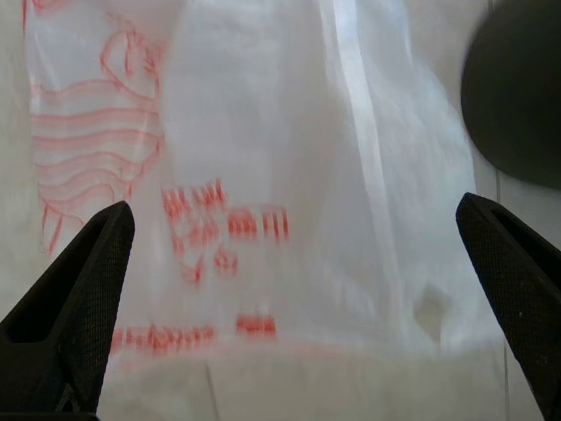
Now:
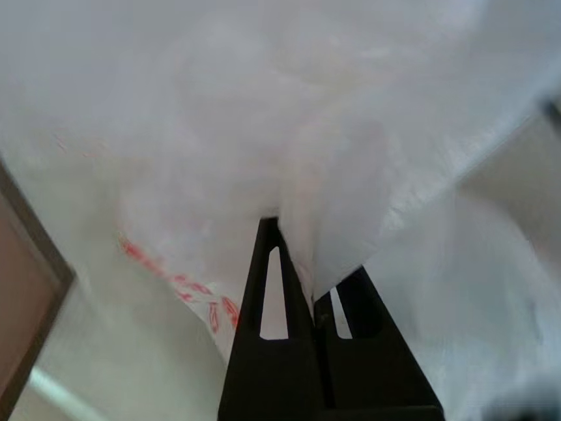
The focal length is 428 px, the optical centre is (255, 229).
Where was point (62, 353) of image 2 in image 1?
out of view
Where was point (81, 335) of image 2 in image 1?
out of view
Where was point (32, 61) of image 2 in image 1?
out of view
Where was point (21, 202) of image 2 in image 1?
out of view
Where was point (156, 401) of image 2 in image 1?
out of view
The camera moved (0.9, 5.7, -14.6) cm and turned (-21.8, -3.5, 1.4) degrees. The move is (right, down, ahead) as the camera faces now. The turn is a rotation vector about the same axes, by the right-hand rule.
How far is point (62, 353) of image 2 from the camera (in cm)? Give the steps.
Same point in image 1: out of view, so can't triangulate
Depth by eye ≈ 83.5 cm
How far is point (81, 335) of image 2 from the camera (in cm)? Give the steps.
Same point in image 1: out of view, so can't triangulate
Depth by eye ≈ 81.4 cm
